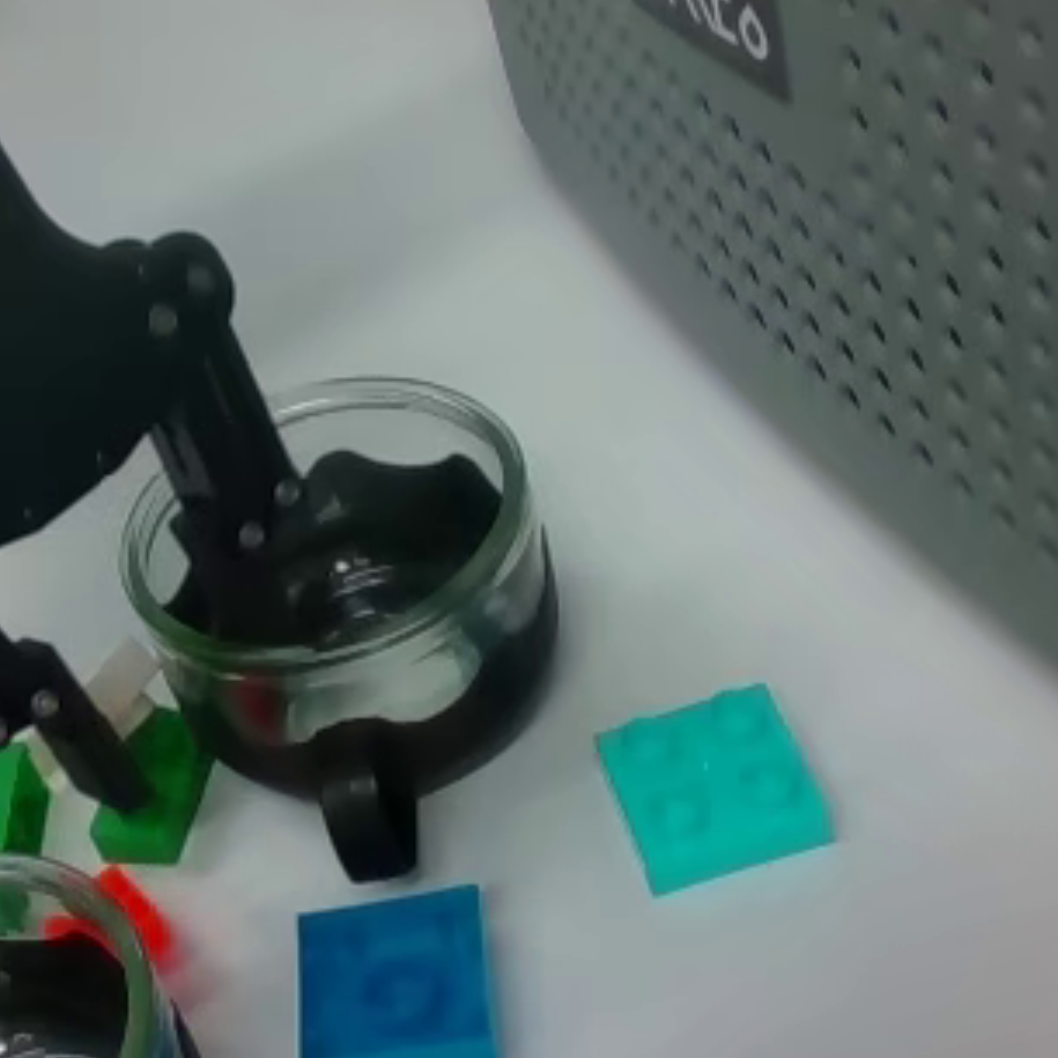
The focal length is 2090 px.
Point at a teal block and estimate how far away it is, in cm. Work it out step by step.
Pixel: (716, 792)
Edge pixels: (626, 816), (801, 759)
Span in pixels = √((801 − 626)² + (816 − 759)²) = 184 px
Real span ≈ 3.1 cm
Distance from the camera = focal length × real span / span in pixels = 2090 × 3.1 / 184 = 35.2 cm
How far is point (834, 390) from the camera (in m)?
0.384
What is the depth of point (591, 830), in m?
0.376
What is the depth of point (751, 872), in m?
0.359
